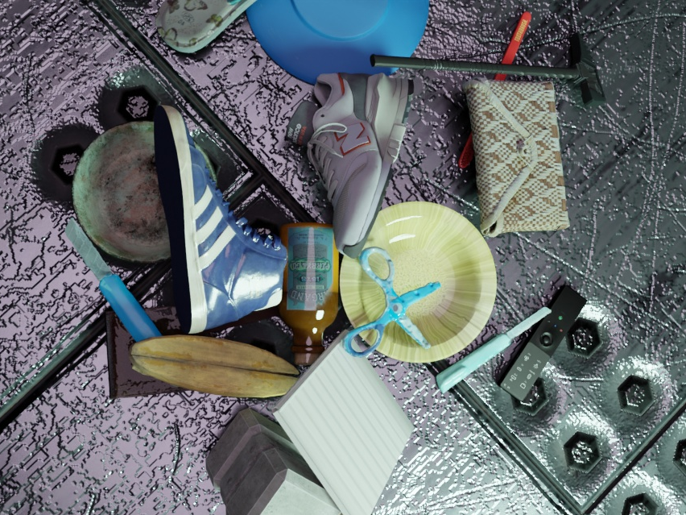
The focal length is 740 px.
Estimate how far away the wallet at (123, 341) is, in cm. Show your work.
Edge pixels: (147, 308), (147, 396)
True span parallel to the image plane ≈ 9.9 cm
Apparent span = 396 − 308 = 88 px
Depth = focal length × true span / apparent span = 740 × 9.9 / 88 = 83.2 cm
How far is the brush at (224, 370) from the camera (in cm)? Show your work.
Edge pixels: (129, 351), (297, 379)
True span parallel to the image plane ≈ 18.5 cm
Apparent span = √((297 − 129)² + (379 − 351)²) = 170 px
Depth = focal length × true span / apparent span = 740 × 18.5 / 170 = 80.5 cm
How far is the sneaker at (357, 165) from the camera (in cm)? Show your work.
Edge pixels: (408, 78), (348, 256)
True span parallel to the image plane ≈ 20.8 cm
Apparent span = √((408 − 348)² + (256 − 78)²) = 188 px
Depth = focal length × true span / apparent span = 740 × 20.8 / 188 = 81.9 cm
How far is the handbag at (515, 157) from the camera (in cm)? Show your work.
Edge pixels: (508, 81), (524, 231)
True span parallel to the image plane ≈ 17.7 cm
Apparent span = √((524 − 508)² + (231 − 81)²) = 151 px
Depth = focal length × true span / apparent span = 740 × 17.7 / 151 = 86.7 cm
